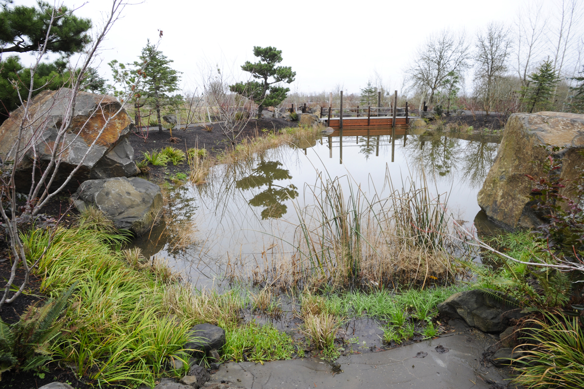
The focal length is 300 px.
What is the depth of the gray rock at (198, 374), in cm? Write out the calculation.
Edge pixels: (191, 365), (206, 381)
Actual span ~ 13.0 cm
Apparent span = sqrt((206 - 191)**2 + (381 - 365)**2) = 22 px
Depth = focal length * actual span / apparent span = 300 * 13.0 / 22 = 177.3 cm
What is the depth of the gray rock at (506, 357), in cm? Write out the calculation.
Edge pixels: (498, 365), (519, 350)
Actual span ~ 15.8 cm
Apparent span = sqrt((519 - 498)**2 + (365 - 350)**2) = 26 px
Depth = focal length * actual span / apparent span = 300 * 15.8 / 26 = 182.3 cm
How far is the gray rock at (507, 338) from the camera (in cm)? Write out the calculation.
Edge pixels: (509, 326), (509, 347)
Actual span ~ 13.4 cm
Apparent span = 347 - 326 = 21 px
Depth = focal length * actual span / apparent span = 300 * 13.4 / 21 = 191.4 cm
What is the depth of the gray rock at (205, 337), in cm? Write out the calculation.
Edge pixels: (186, 343), (225, 343)
Actual span ~ 26.4 cm
Apparent span = 225 - 186 = 39 px
Depth = focal length * actual span / apparent span = 300 * 26.4 / 39 = 203.1 cm
